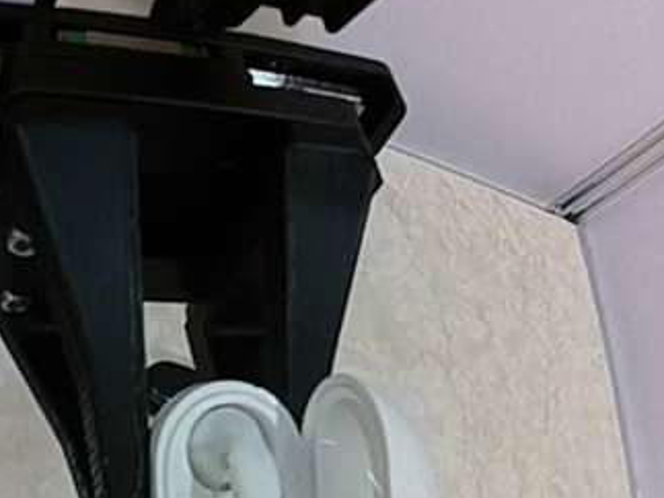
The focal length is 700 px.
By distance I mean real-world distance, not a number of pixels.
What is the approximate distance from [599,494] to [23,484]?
1.765ft

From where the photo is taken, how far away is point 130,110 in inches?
4.65

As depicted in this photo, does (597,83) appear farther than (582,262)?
No

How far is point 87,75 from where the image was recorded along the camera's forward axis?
11.5 cm

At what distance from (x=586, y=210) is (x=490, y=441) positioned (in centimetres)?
40.9

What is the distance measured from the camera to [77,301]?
4.00 inches

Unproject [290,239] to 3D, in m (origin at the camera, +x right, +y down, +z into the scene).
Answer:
(-0.007, -0.002, 0.122)

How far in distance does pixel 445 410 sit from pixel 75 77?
510mm

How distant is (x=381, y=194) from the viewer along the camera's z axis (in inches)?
26.24

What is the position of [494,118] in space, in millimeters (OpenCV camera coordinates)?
(182, -147, 767)

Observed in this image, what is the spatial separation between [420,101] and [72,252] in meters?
0.67

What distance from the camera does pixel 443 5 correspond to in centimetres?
62.8

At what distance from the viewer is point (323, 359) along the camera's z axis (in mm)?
120

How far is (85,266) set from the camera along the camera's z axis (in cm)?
10.3

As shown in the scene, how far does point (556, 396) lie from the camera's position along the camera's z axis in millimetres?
669

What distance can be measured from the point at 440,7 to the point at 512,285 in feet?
0.94

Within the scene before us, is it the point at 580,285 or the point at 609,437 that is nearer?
the point at 609,437

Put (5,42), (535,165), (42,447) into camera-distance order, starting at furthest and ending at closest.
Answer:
(535,165), (42,447), (5,42)

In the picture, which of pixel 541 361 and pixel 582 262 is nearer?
pixel 541 361

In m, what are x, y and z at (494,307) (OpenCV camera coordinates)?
(0.160, 0.055, 0.679)

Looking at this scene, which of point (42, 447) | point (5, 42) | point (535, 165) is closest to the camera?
point (5, 42)

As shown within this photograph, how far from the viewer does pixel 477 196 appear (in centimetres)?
75.5

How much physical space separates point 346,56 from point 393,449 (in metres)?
0.10
